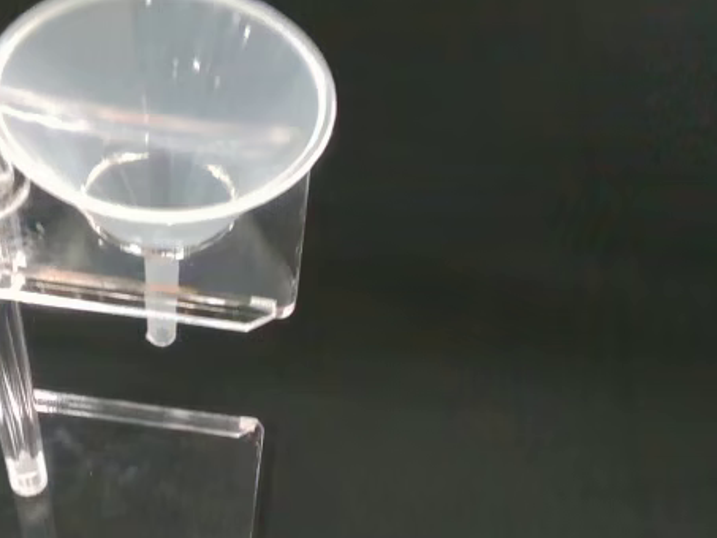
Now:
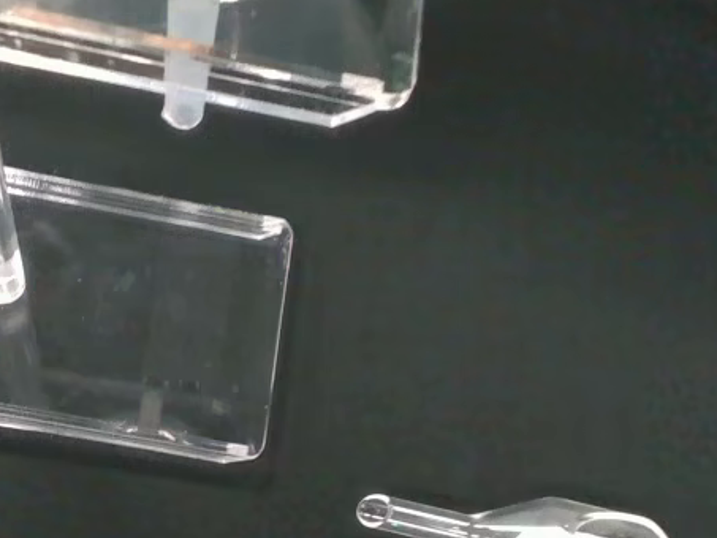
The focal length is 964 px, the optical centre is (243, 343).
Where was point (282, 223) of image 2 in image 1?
[255, 422]
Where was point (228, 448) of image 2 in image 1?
out of view
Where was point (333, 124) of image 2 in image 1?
[246, 329]
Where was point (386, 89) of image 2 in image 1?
[279, 304]
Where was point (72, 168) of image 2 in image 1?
[85, 388]
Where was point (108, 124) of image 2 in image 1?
[114, 352]
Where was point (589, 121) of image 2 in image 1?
[502, 331]
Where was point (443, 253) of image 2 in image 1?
[388, 440]
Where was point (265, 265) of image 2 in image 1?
[242, 455]
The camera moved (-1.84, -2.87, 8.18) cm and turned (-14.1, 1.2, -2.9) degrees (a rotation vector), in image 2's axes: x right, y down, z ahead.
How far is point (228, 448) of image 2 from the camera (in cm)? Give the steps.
Match in image 1: out of view, so can't triangulate
Depth by eye ≈ 33.2 cm
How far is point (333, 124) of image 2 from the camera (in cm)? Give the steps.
Match in image 1: (246, 329)
Lens distortion: small
Corrected for the turn = (246, 329) rotated by (14.1, -1.2, 2.9) degrees = (232, 86)
Parallax in x = 232 − 333 = -101 px
Pixels from centre = 232 − 243 = -11 px
Depth = (focal length × move right − pixels from centre × move ahead) ÷ parallax = (964 × (-1.84) − (-11) × 8.18) ÷ (-101) = (-1773.76 − (-89.98)) ÷ (-101) = -1683.78 ÷ (-101) = 16.7 cm
